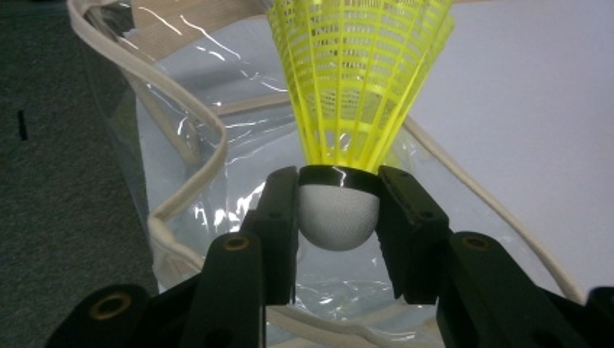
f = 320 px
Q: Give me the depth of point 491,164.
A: 37 centimetres.
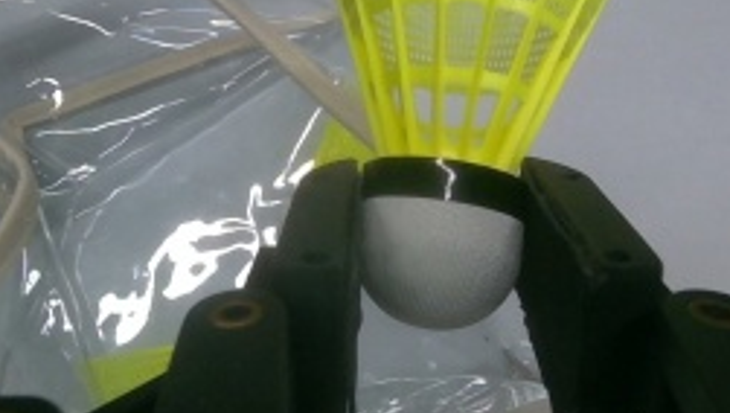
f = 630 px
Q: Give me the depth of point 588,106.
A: 39 centimetres.
